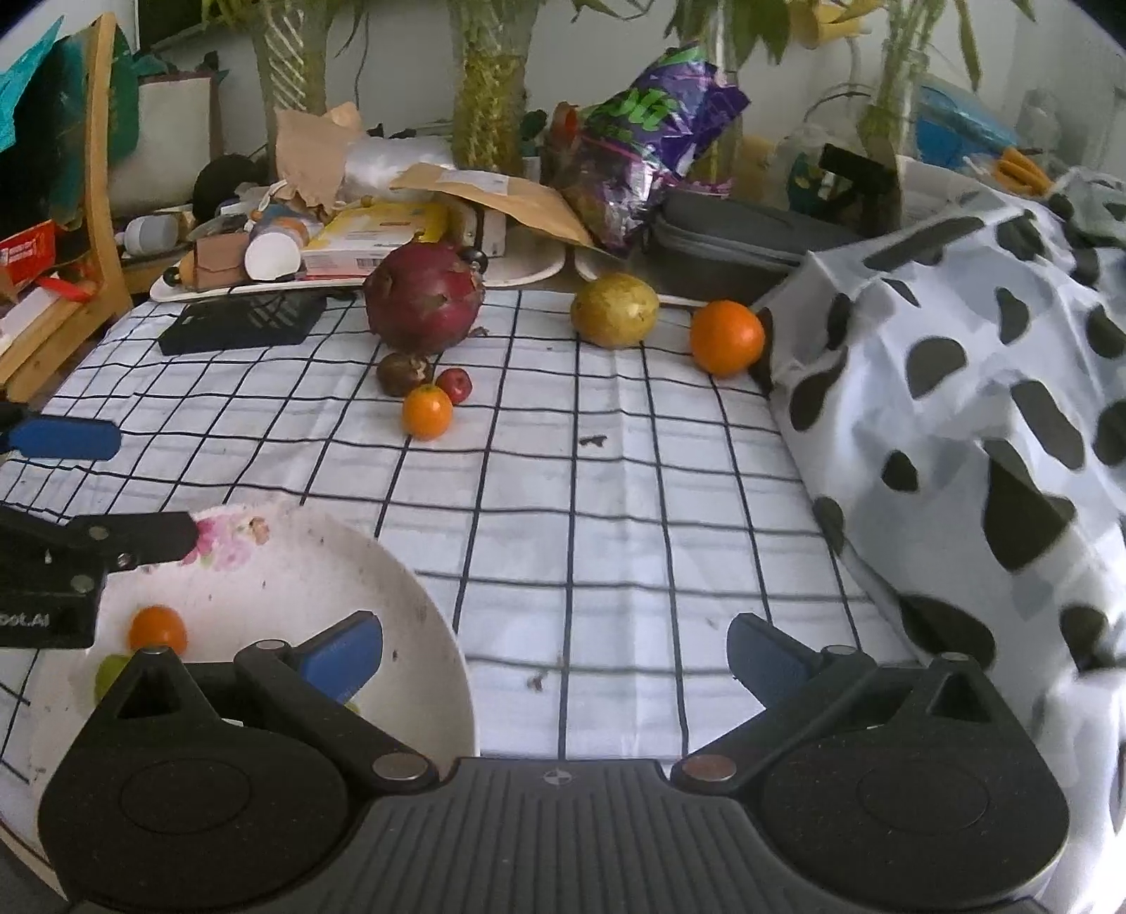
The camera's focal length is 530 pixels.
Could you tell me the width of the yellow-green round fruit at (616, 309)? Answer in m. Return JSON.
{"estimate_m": 0.05}
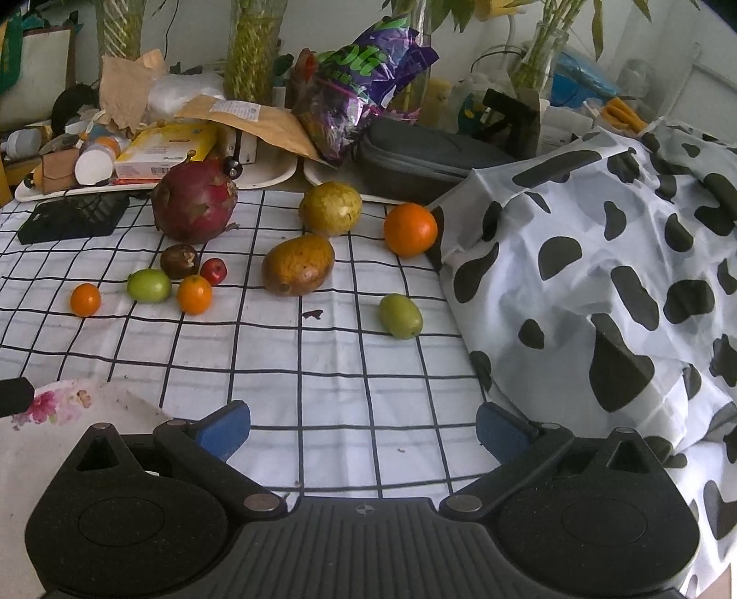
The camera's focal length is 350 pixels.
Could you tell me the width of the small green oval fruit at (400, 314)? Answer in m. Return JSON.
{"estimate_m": 0.04}
